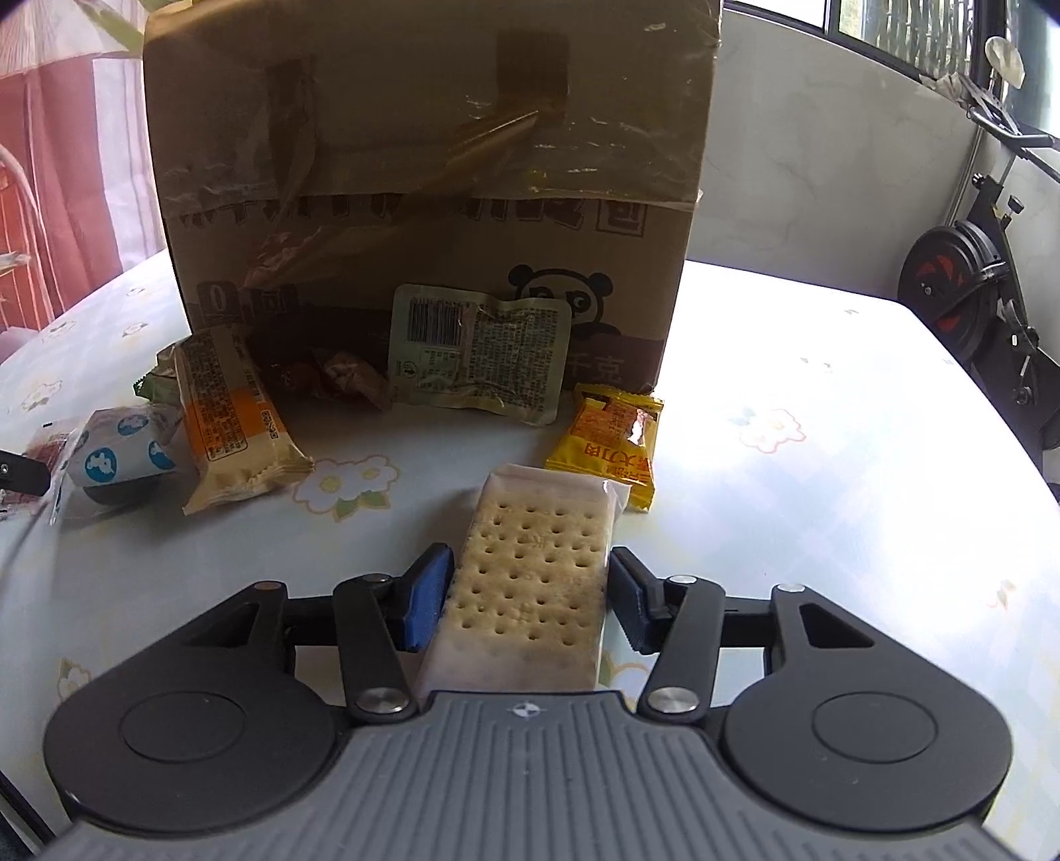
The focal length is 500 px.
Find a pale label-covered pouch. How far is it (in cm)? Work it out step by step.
Location: (479, 350)
Edges: (388, 345), (564, 364)
Apparent span = √((564 − 388)² + (364 − 345)²) = 177 px
Actual span ≈ 8.5 cm
Distance = focal length × actual span ÷ apparent span = 500 × 8.5 ÷ 177 = 24.0 cm
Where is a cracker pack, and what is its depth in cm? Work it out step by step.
Location: (536, 583)
Edges: (453, 578), (604, 604)
Apparent span = √((604 − 453)² + (604 − 578)²) = 153 px
Actual span ≈ 3.9 cm
Distance = focal length × actual span ÷ apparent span = 500 × 3.9 ÷ 153 = 12.7 cm
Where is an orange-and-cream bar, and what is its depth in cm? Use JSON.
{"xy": [228, 416], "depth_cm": 17.8}
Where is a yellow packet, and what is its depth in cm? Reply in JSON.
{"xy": [610, 440], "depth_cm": 20.5}
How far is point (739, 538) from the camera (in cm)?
18.0
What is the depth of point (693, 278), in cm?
39.4
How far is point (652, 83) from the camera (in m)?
0.149
